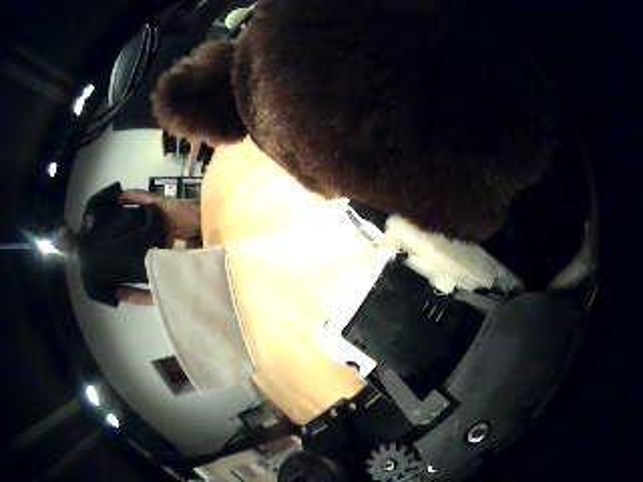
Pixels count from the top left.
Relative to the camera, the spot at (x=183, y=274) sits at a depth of 8.1 inches.
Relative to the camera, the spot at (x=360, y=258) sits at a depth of 3.3 inches.
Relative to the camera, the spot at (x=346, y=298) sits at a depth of 3.6 inches.
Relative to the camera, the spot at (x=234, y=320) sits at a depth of 10.4 inches.
